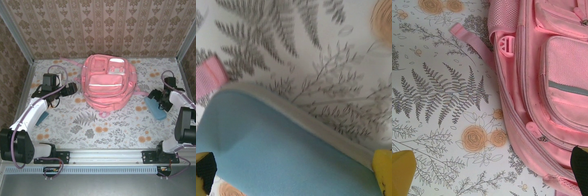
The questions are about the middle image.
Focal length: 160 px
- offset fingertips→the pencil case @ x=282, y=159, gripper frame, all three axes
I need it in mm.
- Left 7 mm; down 7 mm; forward 6 mm.
